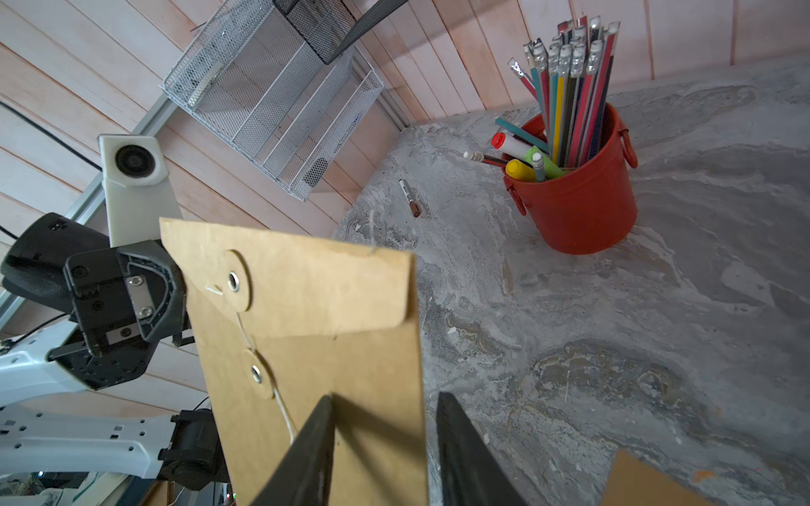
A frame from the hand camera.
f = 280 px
Input: The red bucket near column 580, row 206, relative to the gripper: left side or right side?
Output: Right.
Input: I'm the arm. In my wrist camera, how far is the red bucket above or below where I'm pointing?
Output: Up by 0.5 centimetres.
Input: Project the fingertip-to-red bucket vector onto the approach axis: how long is it?
Output: ~18.9 centimetres.
